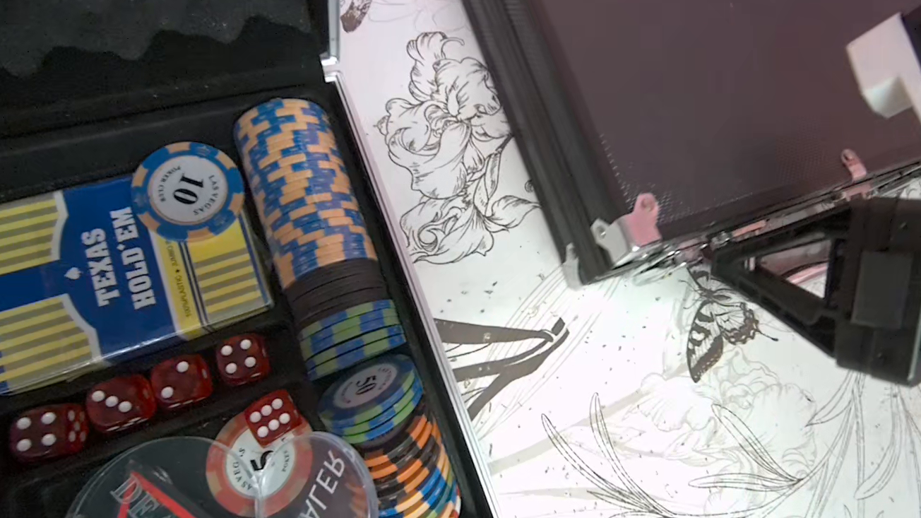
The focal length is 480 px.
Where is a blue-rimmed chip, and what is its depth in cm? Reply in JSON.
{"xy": [185, 183], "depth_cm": 18.7}
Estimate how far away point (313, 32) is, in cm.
19.9
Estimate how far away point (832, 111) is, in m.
0.26
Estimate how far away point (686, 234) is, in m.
0.21
